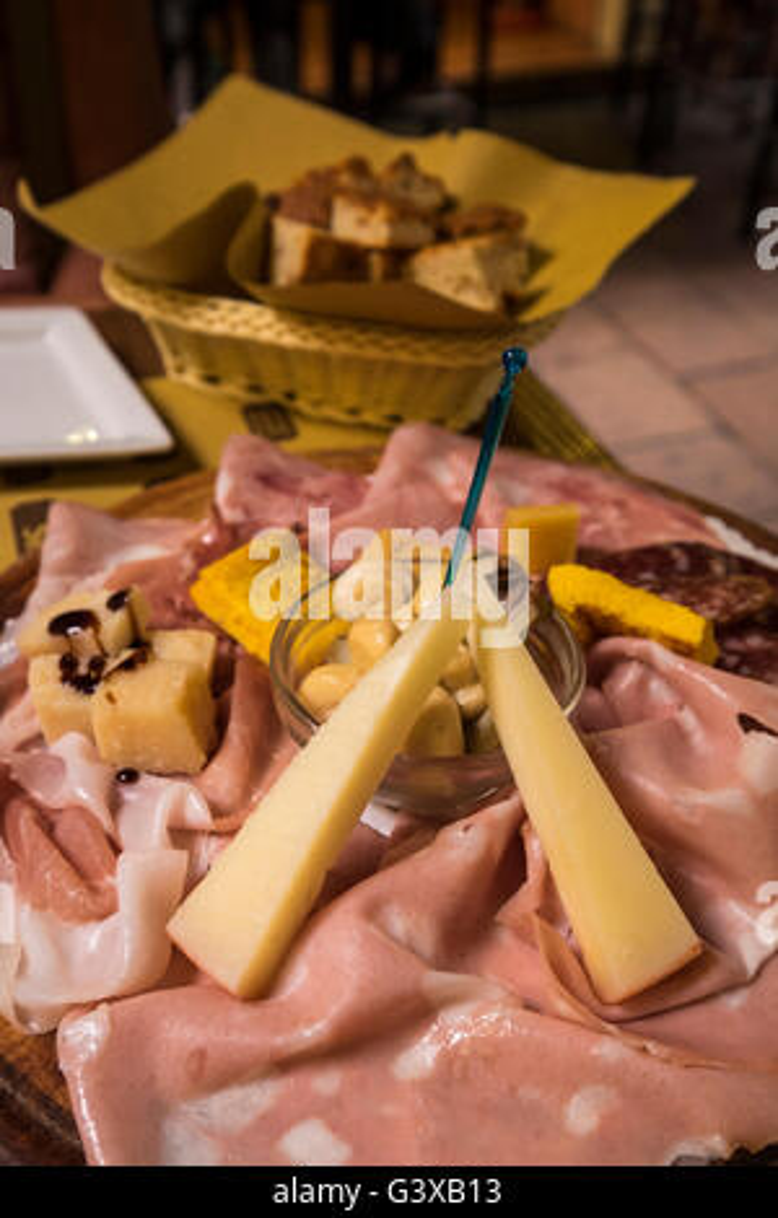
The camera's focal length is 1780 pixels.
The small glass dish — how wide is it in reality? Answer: 8.7 cm
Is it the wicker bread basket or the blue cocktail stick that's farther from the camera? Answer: the wicker bread basket
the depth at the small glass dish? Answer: 51.5 cm
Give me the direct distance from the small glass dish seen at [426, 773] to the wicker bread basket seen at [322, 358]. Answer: 25.8 cm
